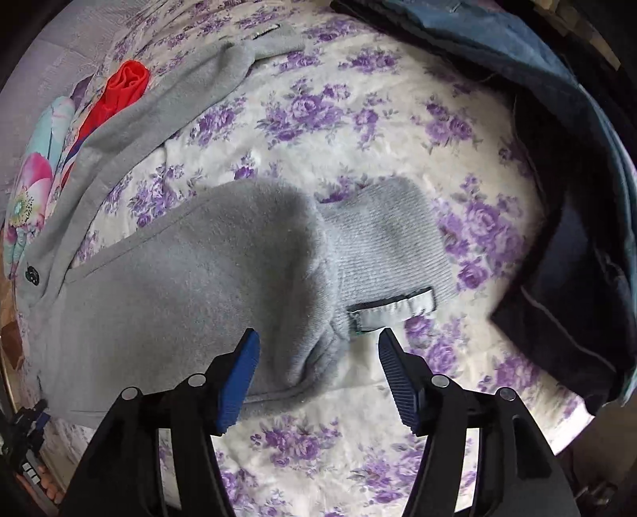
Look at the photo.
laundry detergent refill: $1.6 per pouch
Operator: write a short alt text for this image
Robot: a robot gripper over a grey garment on a purple floral sheet.
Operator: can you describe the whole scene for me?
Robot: a grey knit garment is spread out on a white sheet printed with purple flowers, with dark and denim-blue clothing on the right and some red and colorful fabric on the left. two black gripper fingers with blue pads reach in from the bottom, and part of another black gripper shows at the lower left.
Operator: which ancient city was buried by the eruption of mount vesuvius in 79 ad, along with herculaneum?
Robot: pompeii
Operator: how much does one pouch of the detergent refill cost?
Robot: $1.6
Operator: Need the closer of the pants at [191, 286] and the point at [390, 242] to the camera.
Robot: The point at [390, 242].
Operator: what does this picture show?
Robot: it shows a black gripper with blue pads held above clothes laid out on a flowery sheet.
